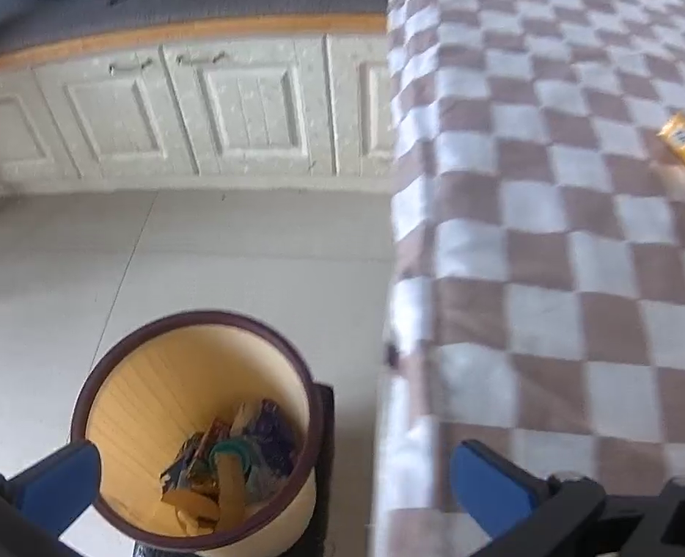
Query: Please report the distance between the lens and the point at (151, 10). Report lengths in centimeters. Answer in JSON.
Result: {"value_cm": 97.6}
Query: Estimate how far the checkered table at (563, 132) lies from the grey countertop at (196, 0) in the physical scene. Report lengths in centimeters. Answer in JSON.
Result: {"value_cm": 90.7}
Query: What's the camera depth reading for the checkered table at (563, 132)? Report lengths in centimeters. Answer in JSON.
Result: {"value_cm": 34.1}
Query: So how far away from us is the grey countertop at (196, 0) in this picture? Report lengths in centimeters. Answer in JSON.
Result: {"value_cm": 98.4}
Query: the camera and the point at (196, 314) less than 30 cm apart? Answer in JSON.
Result: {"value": false}
Query: how far away is the point at (151, 10) from the point at (482, 494)
Report lengths in centimeters. Answer in JSON.
Result: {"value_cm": 112.8}
Query: Which lies at a shorter distance from the camera: the point at (159, 273) or the point at (441, 511)? Answer in JSON.
Result: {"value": "point at (441, 511)"}
